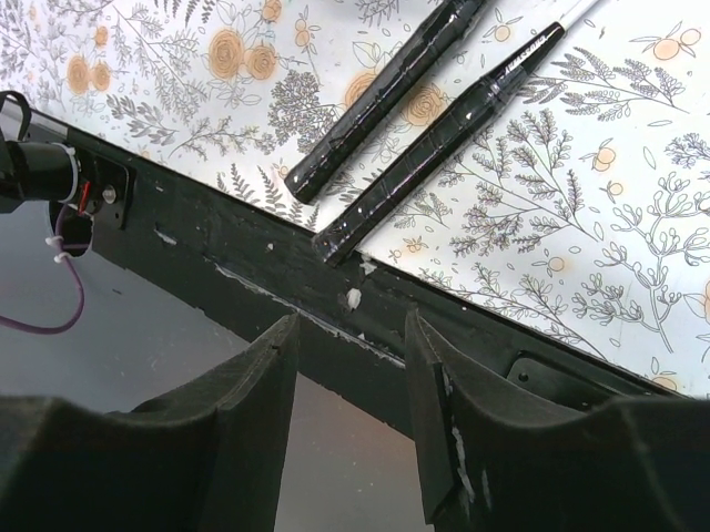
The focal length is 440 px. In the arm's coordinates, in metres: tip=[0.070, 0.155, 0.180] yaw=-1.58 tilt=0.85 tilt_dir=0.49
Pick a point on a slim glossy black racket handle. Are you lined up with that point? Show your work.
Slim glossy black racket handle: pixel (486, 99)
Where the gripper would land if lowered straight down: (474, 265)
Error right in the image ≈ 0.009 m
Error up in the image ≈ 0.103 m
Image right, in the arm's axes = (cos(yaw), sin(yaw)) = (cos(-1.58), sin(-1.58)) = (-0.009, -1.000)
Image up, in the arm's axes = (-sin(yaw), cos(yaw)) = (1.000, -0.009)
Move = error right × image right + error up × image up = 0.009 × (-0.009, -1.000) + 0.103 × (1.000, -0.009) = (0.103, -0.010) m
New position = tip + move = (0.070, 0.155) + (0.103, -0.010) = (0.173, 0.145) m
Length of the move = √(0.103² + (-0.010)²) = 0.103 m
Lined up (within 0.02 m)? 0.103 ≥ 0.02, so no
